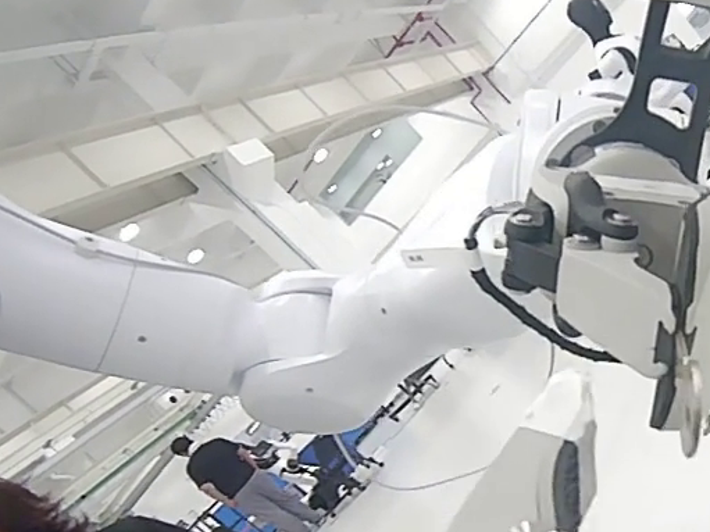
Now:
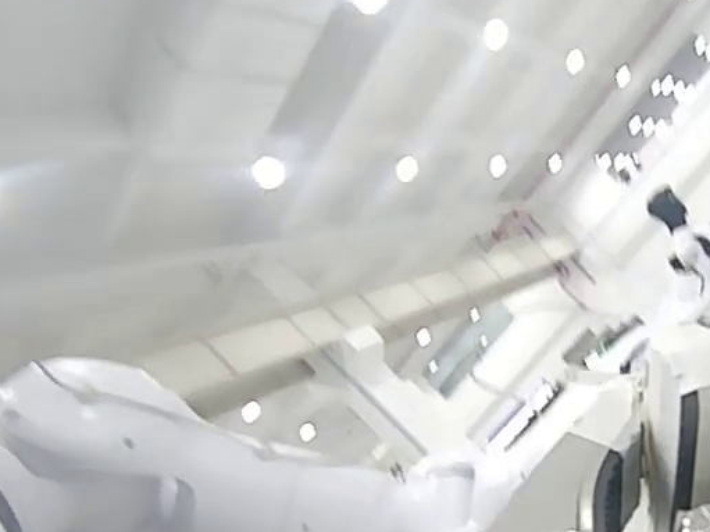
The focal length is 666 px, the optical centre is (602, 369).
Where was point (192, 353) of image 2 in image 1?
[52, 163]
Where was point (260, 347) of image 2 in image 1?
[131, 159]
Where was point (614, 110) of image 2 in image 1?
out of view
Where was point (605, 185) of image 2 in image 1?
out of view
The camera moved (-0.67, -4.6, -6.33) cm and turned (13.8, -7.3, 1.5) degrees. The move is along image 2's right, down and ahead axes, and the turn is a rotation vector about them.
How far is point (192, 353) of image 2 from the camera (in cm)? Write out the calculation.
In image 1: (52, 163)
Lens distortion: too large to triangulate
Depth ≈ 462.8 cm
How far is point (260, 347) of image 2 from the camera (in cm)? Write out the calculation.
In image 1: (131, 159)
Lens distortion: too large to triangulate
Depth ≈ 490.9 cm
